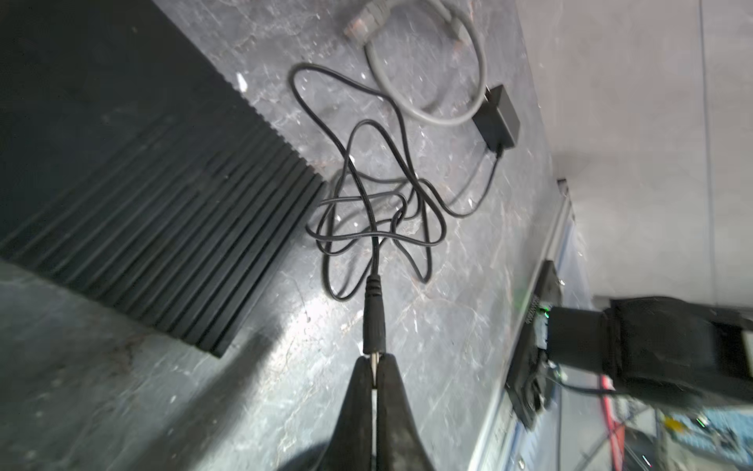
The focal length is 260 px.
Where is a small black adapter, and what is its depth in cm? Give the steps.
Location: (495, 118)
Opposite edges: (478, 129), (515, 111)
Size in pixels = √((515 − 478)² + (129 − 111)²) = 41 px
Physical size ≈ 3.9 cm
Depth = focal length × physical size ÷ size in pixels = 260 × 3.9 ÷ 41 = 24.7 cm
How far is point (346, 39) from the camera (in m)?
0.154
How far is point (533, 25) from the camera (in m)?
0.420
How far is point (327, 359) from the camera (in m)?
0.130
